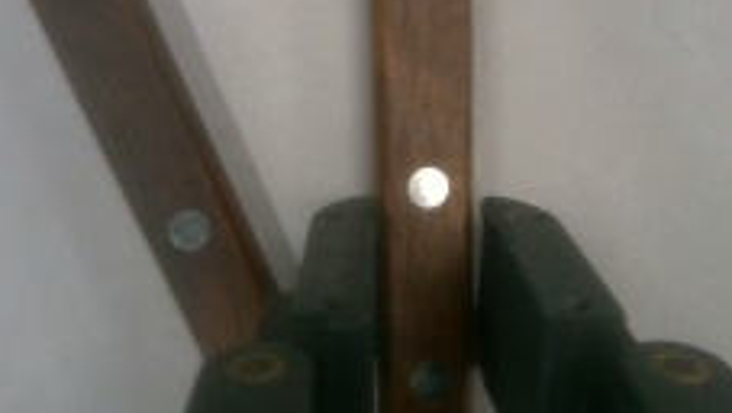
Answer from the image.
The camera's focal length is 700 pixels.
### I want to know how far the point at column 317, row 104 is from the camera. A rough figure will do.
4 inches.

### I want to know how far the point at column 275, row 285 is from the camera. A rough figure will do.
4 inches.

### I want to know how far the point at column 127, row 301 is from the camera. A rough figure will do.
4 inches.

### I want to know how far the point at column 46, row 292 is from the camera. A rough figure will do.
4 inches.

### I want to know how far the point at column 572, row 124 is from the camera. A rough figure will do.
4 inches.

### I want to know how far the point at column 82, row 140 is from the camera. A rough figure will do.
4 inches.

